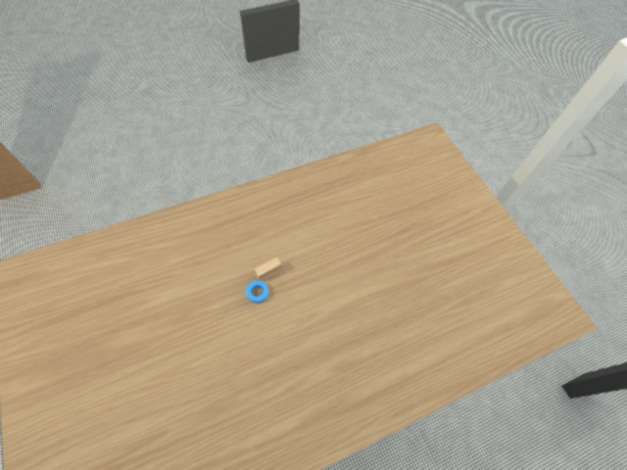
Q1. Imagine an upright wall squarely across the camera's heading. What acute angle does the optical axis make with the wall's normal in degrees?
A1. 61 degrees

